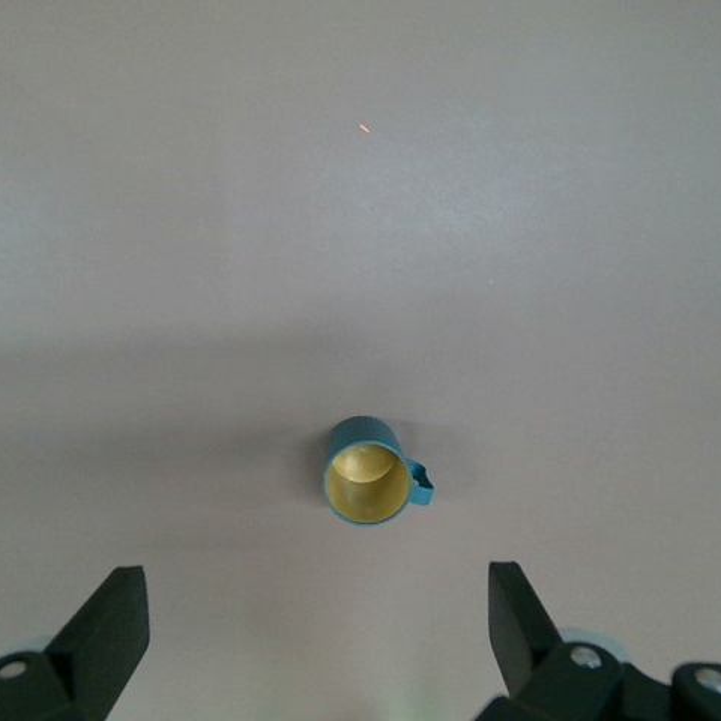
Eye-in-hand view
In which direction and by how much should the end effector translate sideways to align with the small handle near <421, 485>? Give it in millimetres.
76 millimetres right

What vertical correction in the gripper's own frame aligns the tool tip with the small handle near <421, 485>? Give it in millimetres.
102 millimetres down

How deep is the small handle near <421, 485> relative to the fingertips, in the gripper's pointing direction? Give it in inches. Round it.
15 inches

